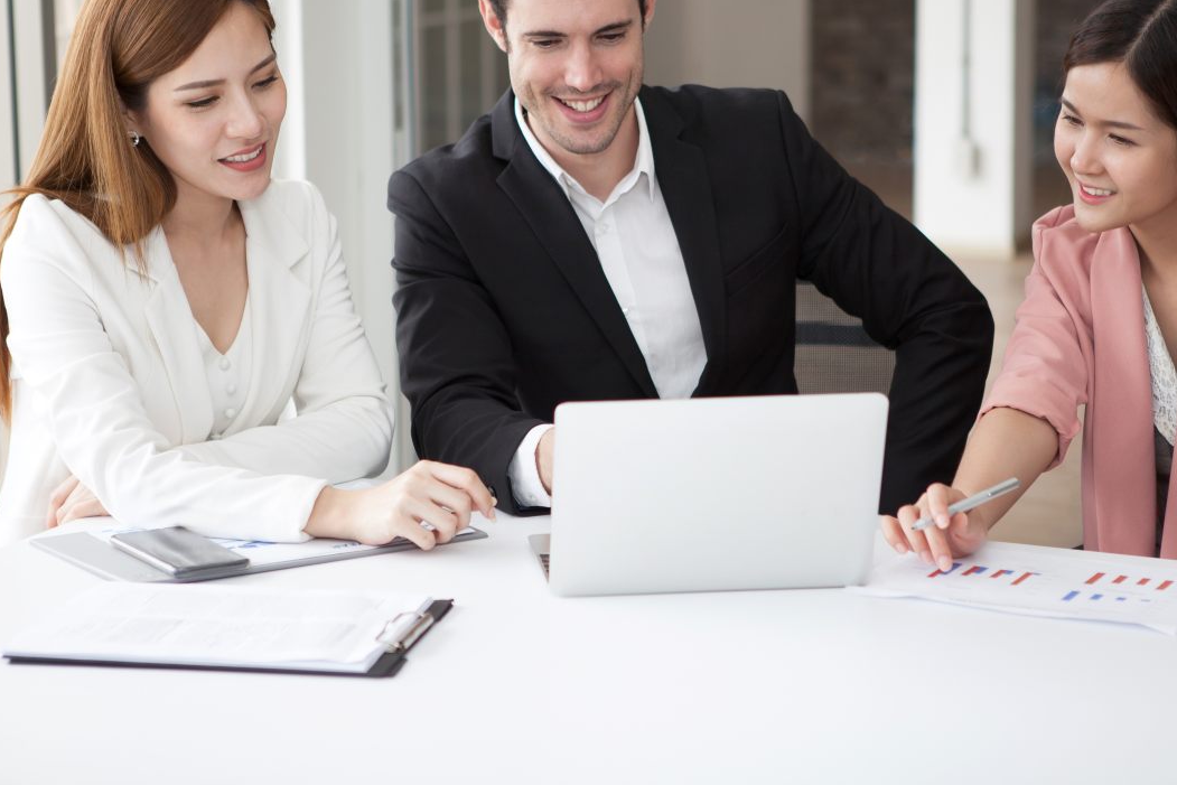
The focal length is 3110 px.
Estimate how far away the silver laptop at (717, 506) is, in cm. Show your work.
Edges: (552, 500), (882, 488)
True size ≈ 30.9 cm
Size in pixels = √((882 - 552)² + (500 - 488)²) = 330 px
Distance from the camera = focal length · true size / size in pixels = 3110 · 30.9 / 330 = 291.2 cm
